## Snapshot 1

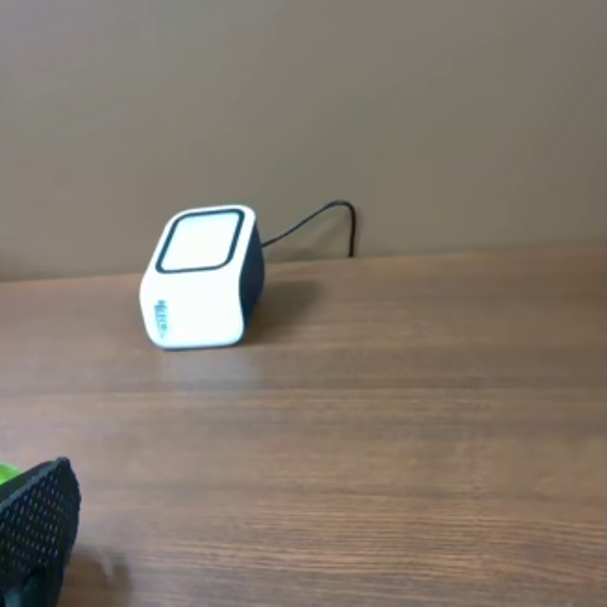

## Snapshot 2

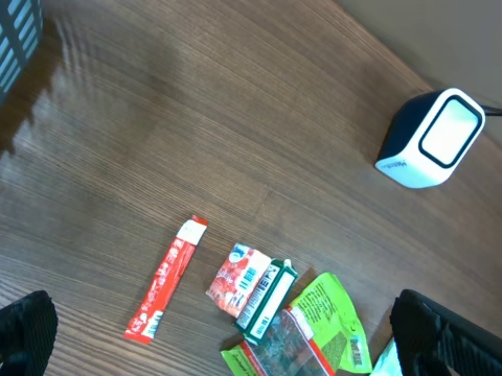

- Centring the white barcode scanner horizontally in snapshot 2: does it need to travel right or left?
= left
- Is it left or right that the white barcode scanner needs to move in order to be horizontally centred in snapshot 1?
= right
